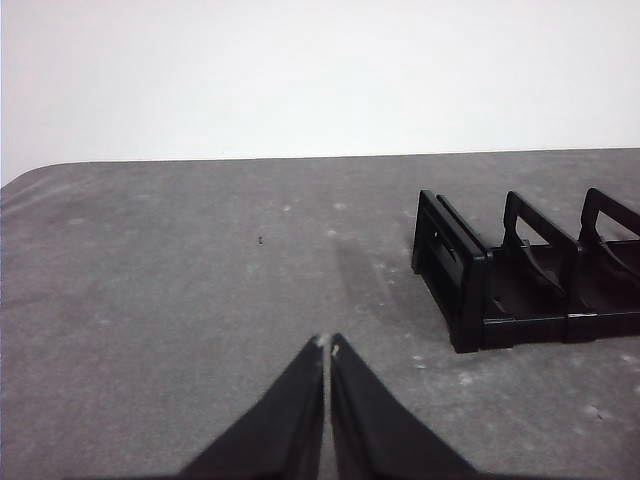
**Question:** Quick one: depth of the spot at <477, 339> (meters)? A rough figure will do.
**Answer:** Roughly 0.33m.

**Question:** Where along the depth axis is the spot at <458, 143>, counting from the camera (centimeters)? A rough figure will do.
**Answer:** Depth: 76cm.

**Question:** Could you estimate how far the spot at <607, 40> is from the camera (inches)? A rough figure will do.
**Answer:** Roughly 28in.

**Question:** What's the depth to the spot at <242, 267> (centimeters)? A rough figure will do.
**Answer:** 43cm or so.

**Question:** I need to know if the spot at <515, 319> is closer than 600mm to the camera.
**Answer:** yes

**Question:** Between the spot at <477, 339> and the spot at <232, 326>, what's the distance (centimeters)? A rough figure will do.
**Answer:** approx 18cm

